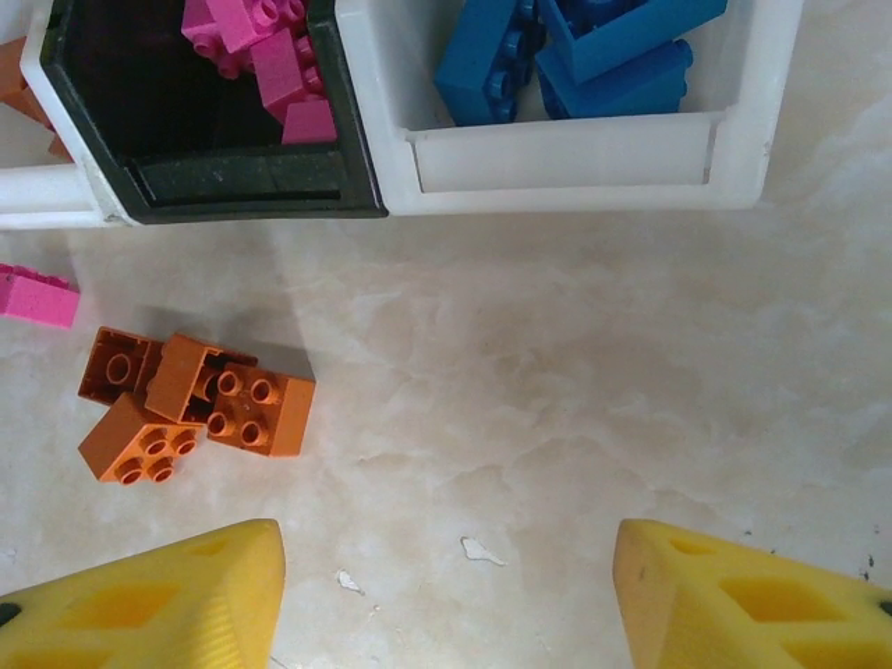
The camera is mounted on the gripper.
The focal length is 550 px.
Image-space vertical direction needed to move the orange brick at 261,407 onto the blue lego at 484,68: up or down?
up
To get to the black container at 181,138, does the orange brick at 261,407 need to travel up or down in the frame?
up
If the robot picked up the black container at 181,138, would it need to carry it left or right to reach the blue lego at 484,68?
right
